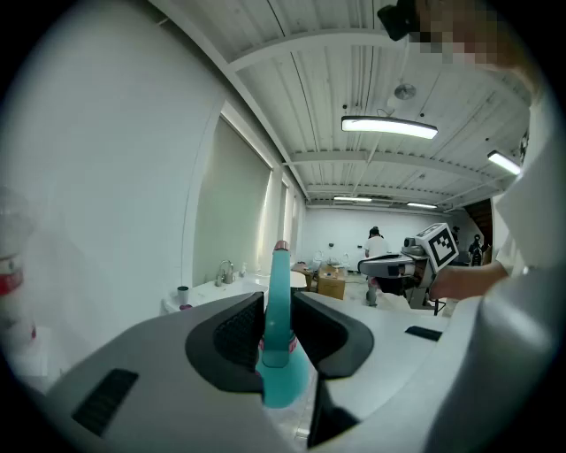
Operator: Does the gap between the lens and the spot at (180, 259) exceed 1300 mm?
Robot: No.
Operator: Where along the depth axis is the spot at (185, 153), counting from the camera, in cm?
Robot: Around 73.5 cm.
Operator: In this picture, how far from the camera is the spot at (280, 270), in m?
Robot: Around 0.109 m.
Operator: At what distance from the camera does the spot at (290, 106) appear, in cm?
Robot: Around 134.4 cm.
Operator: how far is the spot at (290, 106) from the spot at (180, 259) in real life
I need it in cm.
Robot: Around 201.3 cm.
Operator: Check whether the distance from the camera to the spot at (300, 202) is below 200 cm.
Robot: No.
